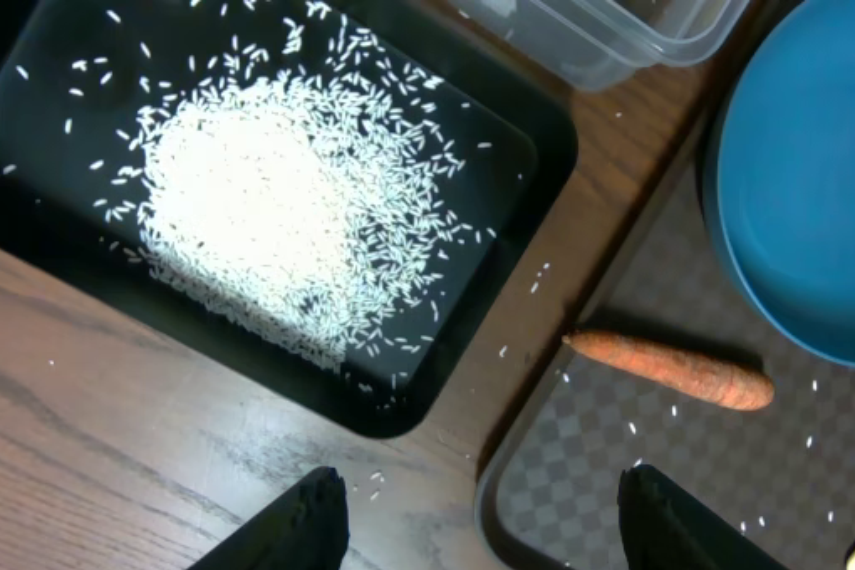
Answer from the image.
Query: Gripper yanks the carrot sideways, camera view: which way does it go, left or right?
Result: Left.
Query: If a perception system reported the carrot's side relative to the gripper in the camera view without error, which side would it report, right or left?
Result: Right.
